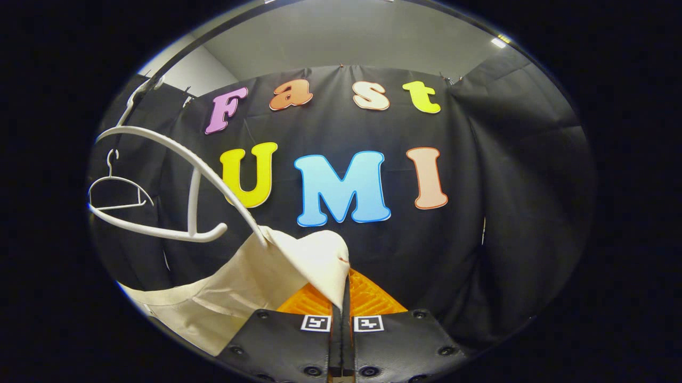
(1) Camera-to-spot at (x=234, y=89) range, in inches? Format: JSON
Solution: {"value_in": 26.4}
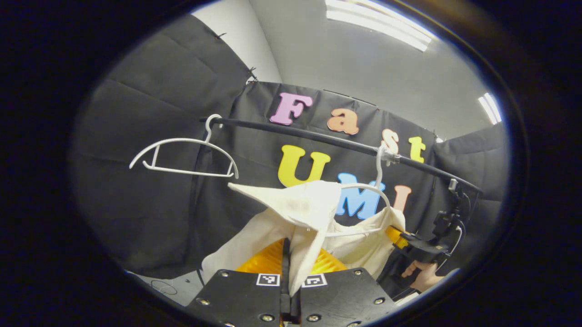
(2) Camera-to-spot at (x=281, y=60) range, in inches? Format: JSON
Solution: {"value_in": 71.5}
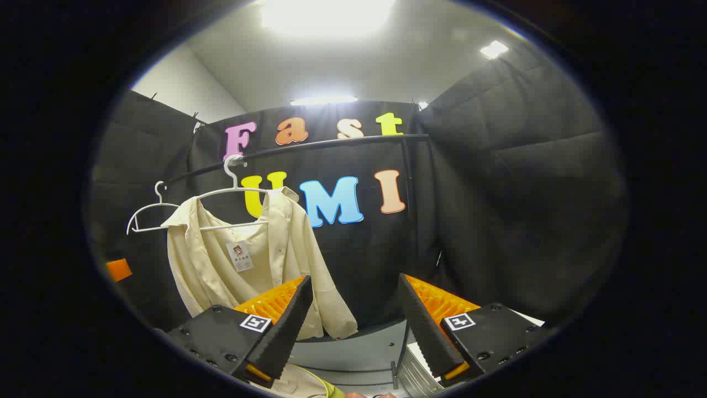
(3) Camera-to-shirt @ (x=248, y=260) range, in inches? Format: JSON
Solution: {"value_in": 14.5}
